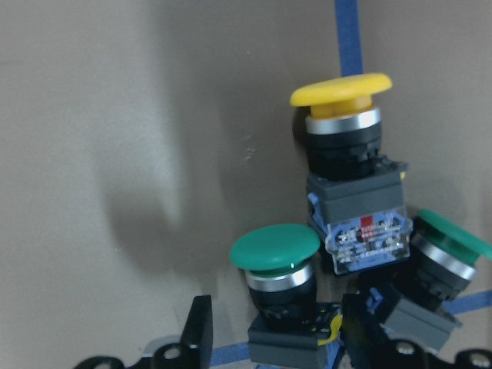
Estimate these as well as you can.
up/down move to align with the green-capped button @ (x=279, y=246) (tool frame):
3.4 centimeters up
depth of the green-capped button @ (x=279, y=246):
14.5 centimeters
